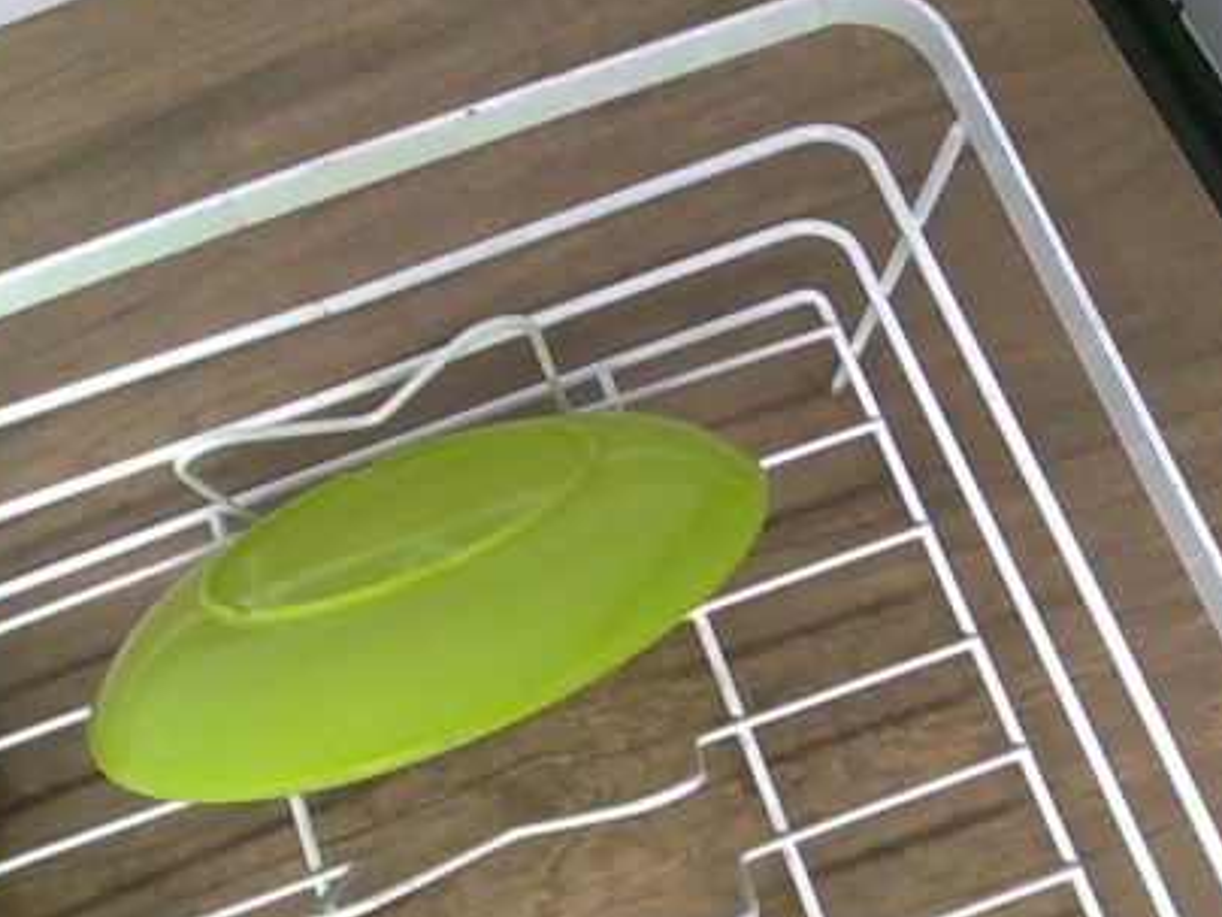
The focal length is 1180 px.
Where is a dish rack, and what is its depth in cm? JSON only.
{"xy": [579, 98], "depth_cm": 23.3}
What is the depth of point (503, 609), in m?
0.203
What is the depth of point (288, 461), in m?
0.339
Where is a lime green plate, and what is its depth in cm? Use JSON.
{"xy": [428, 606], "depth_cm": 20.6}
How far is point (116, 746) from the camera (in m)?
0.220
